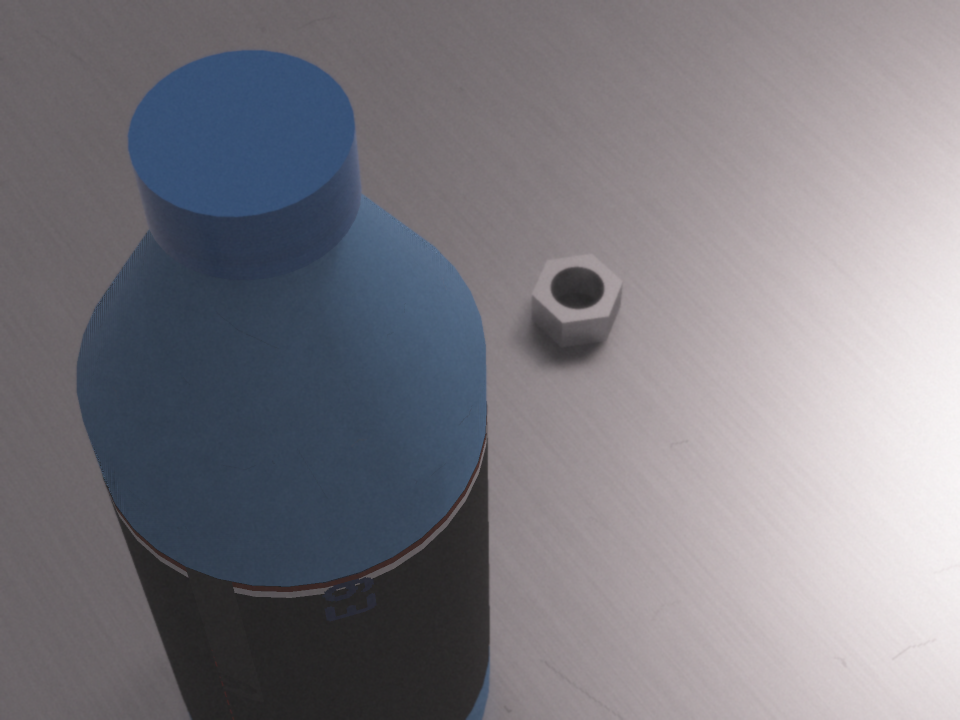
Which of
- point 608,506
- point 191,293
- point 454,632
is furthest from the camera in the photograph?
point 608,506

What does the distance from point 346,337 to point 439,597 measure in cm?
6.5

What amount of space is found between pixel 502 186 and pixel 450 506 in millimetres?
185

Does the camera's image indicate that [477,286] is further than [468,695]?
Yes

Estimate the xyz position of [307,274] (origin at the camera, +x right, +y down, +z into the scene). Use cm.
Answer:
(-2.4, -1.2, 23.3)

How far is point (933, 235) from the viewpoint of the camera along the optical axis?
1.407 ft

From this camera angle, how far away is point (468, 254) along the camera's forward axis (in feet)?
1.400

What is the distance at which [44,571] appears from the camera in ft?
1.233

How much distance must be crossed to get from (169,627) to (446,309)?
0.081 meters

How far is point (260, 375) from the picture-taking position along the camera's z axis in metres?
0.237

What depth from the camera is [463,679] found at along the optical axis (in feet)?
1.059

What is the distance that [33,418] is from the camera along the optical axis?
15.72 inches

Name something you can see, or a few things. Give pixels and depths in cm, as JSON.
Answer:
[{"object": "nut", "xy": [576, 280], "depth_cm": 41.5}]

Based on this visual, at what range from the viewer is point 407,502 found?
10.03 inches

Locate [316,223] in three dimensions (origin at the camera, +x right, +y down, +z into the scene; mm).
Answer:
(-21, -18, 223)

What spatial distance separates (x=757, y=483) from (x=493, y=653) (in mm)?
73

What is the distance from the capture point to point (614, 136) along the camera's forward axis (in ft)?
1.475
